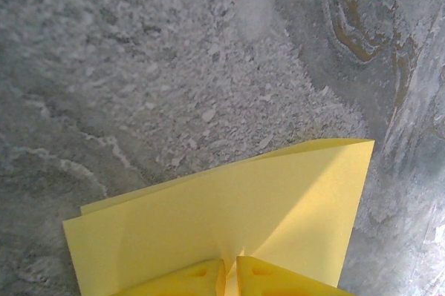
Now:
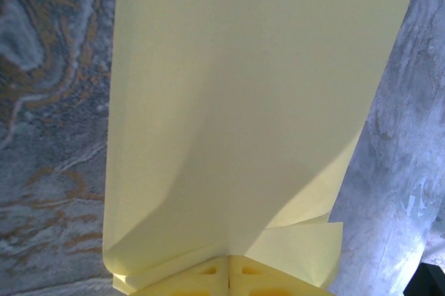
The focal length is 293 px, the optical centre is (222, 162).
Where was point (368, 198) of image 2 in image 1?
[375, 268]
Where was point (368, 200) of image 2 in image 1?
[374, 270]
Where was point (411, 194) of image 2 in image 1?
[439, 226]
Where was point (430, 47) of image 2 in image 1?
[437, 118]
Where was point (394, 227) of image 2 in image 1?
[418, 262]
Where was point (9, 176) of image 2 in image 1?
out of view
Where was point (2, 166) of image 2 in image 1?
out of view
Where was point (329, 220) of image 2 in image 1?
out of view
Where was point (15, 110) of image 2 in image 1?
out of view
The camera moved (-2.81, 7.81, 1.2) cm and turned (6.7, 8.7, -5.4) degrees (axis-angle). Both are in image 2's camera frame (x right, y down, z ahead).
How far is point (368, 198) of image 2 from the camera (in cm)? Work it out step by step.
Match in image 1: (375, 268)
Lens distortion: small
Without the rotation = (375, 268) rotated by (-6.7, -8.7, 5.4) degrees = (317, 312)
Parallax in y = 312 − 198 = 114 px
Pixels from centre = 312 − 162 = 150 px
Depth = (focal length × move down − pixels from centre × move ahead) / parallax = (293 × 7.81 − 150 × 1.2) / 114 = (2288.33 − 180) / 114 = 2108.33 / 114 = 18.5 cm
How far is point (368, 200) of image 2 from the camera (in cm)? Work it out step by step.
Match in image 1: (374, 270)
Lens distortion: small
Without the rotation = (374, 270) rotated by (-6.7, -8.7, 5.4) degrees = (316, 314)
Parallax in y = 314 − 200 = 114 px
Pixels from centre = 314 − 162 = 152 px
Depth = (focal length × move down − pixels from centre × move ahead) / parallax = (293 × 7.81 − 152 × 1.2) / 114 = (2288.33 − 182.4) / 114 = 2105.93 / 114 = 18.5 cm
